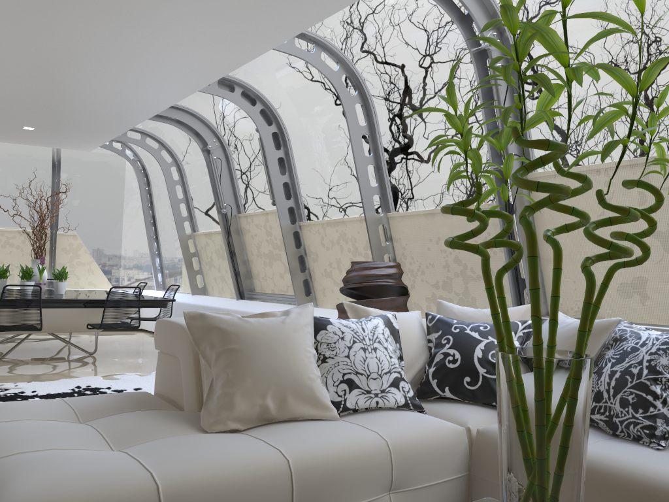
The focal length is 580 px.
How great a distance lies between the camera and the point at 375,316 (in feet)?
9.82

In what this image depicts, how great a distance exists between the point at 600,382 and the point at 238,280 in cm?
621

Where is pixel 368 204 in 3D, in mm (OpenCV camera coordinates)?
(325, -451, 5593)

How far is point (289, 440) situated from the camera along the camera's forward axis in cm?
215

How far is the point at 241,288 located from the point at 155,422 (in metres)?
5.94

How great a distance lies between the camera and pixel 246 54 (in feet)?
15.7

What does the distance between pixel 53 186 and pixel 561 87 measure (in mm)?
10115

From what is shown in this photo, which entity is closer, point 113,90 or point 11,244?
point 113,90

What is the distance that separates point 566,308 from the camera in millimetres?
4390

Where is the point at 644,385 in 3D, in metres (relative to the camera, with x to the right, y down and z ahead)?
(1.23, 0.53, 2.30)

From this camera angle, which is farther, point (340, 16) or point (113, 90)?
point (113, 90)

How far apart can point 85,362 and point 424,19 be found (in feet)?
17.3

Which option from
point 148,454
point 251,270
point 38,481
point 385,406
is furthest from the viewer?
point 251,270

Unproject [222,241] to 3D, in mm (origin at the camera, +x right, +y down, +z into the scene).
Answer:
(-1667, -141, 8620)

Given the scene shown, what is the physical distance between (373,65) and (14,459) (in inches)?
173

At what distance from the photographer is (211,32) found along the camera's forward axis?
437 centimetres

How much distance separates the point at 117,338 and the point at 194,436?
25.2ft

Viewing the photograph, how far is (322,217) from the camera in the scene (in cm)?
665

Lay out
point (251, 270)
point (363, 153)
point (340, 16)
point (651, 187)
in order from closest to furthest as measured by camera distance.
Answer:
point (651, 187)
point (340, 16)
point (363, 153)
point (251, 270)

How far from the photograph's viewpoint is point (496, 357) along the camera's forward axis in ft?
4.13

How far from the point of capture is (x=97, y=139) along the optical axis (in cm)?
809

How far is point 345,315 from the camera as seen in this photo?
15.2 feet

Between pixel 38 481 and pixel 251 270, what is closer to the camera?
pixel 38 481
